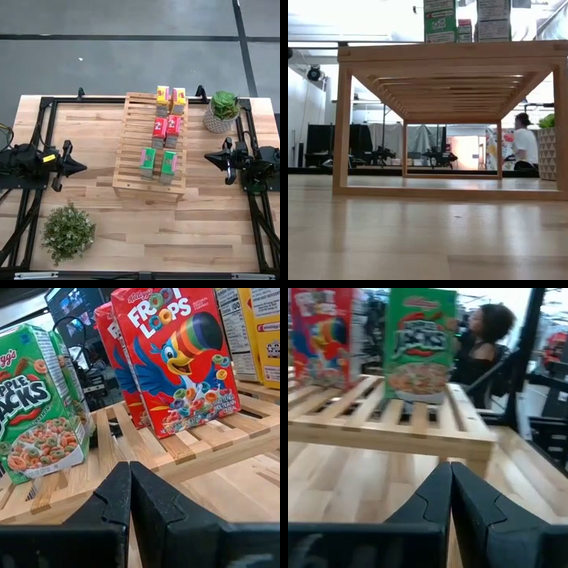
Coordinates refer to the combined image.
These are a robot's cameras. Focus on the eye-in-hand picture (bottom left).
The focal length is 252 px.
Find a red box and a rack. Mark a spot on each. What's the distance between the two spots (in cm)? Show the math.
Red box: at (176, 358), depth ~ 19.8 cm
Rack: at (112, 450), depth ~ 23.5 cm
Difference in the image plane ~ 9.1 cm
Depth difference = 23.5 - 19.8 = 3.7 cm
Total distance = sqrt(difference in the image plane**2 + depth difference**2) = sqrt(9.1**2 + 3.7**2) = 9.8 cm
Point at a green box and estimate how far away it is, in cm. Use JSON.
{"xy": [29, 405], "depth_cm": 20.9}
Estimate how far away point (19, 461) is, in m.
0.225
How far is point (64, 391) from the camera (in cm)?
22.7
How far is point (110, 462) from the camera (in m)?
0.210
